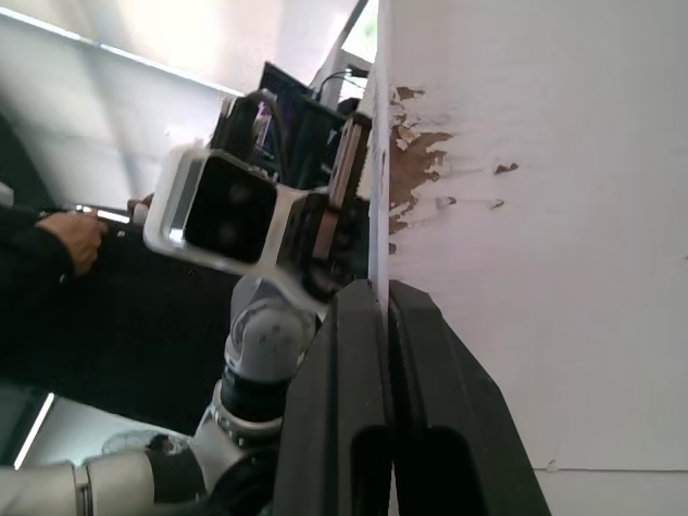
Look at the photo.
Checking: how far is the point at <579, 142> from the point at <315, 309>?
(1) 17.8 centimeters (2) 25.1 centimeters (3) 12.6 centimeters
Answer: 3
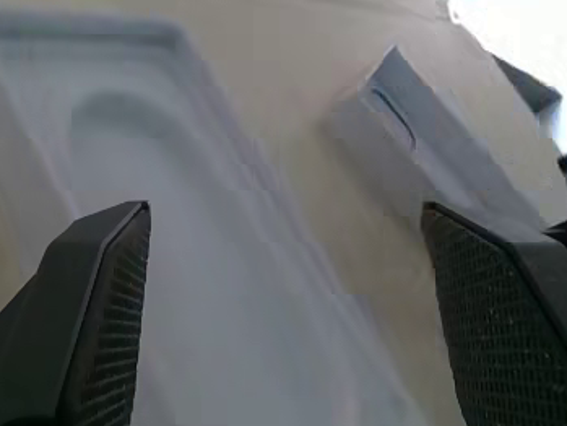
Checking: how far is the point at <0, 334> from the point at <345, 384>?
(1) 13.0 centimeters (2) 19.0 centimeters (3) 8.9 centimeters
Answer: 2
